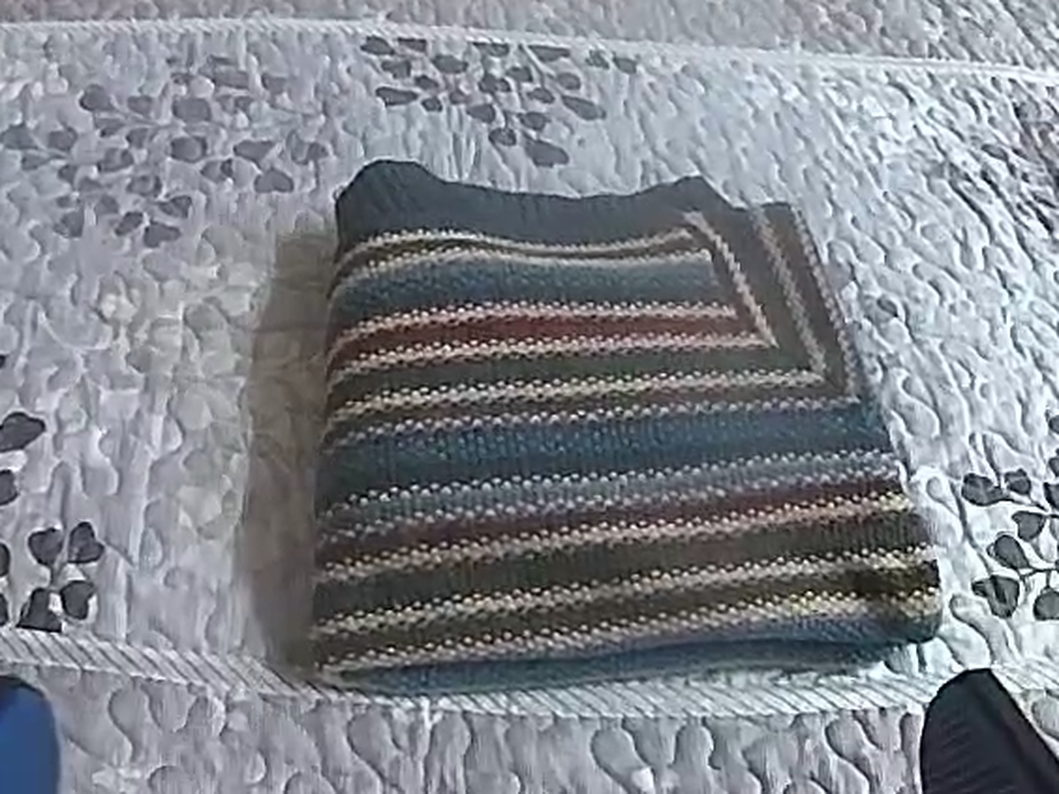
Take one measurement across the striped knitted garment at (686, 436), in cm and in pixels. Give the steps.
Actual size ≈ 25.5 cm
Edges: (319, 424), (895, 443)
Apparent size = sqrt((895 - 319)^2 + (443 - 424)^2) = 576 px
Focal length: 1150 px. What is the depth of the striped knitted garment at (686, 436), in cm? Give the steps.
Distance = focal length * actual size / apparent size = 1150 * 25.5 / 576 = 50.9 cm
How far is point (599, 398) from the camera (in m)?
0.501
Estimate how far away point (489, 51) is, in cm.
77.3
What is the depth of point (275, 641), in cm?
47.3
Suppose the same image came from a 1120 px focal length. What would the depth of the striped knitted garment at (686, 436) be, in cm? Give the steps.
Distance = focal length * actual size / apparent size = 1120 * 25.5 / 576 = 49.6 cm
